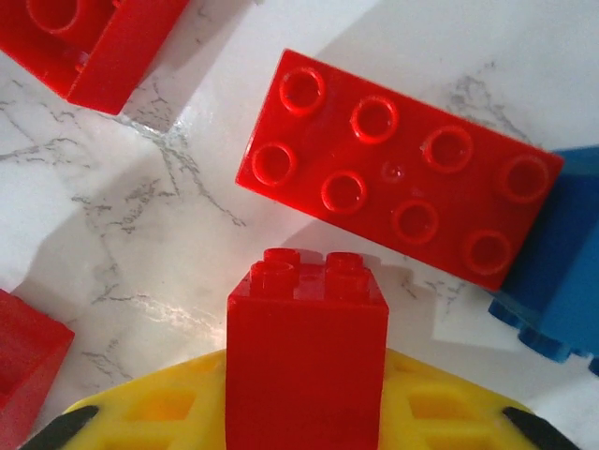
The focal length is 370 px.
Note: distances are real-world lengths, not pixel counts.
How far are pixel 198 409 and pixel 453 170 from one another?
0.066 m

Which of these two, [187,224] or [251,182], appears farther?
[187,224]

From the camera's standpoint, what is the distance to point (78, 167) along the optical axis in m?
0.107

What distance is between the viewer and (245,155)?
0.266 ft

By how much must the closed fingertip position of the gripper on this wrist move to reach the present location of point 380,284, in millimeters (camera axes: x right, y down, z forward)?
(22, -20, 9)

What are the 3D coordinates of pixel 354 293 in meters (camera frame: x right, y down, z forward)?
(0.011, 0.013, 0.073)

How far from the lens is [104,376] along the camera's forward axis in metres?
0.115

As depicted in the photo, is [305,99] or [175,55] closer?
[305,99]

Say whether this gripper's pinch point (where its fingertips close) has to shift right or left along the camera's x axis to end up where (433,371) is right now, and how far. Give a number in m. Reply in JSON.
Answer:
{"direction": "right", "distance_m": 0.028}

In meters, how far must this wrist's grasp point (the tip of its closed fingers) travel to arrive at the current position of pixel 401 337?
0.030

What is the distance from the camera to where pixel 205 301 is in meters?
0.108

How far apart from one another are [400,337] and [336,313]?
1.67 inches

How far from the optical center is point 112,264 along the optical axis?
11.0cm

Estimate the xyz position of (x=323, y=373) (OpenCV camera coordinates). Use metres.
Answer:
(0.005, 0.028, 0.071)

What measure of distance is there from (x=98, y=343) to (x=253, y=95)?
89mm

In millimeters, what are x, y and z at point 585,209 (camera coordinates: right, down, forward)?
(53, -3, 68)

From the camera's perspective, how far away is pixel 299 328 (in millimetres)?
70

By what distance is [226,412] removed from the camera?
70 mm

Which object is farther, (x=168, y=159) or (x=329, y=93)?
(x=168, y=159)

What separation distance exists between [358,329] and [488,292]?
47 millimetres

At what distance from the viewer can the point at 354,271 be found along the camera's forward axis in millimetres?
84

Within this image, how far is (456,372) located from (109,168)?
0.115m

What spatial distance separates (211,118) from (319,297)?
0.195 feet

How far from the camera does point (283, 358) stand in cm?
7.1

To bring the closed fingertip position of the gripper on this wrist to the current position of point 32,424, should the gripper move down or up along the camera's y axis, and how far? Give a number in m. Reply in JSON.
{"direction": "down", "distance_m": 0.027}
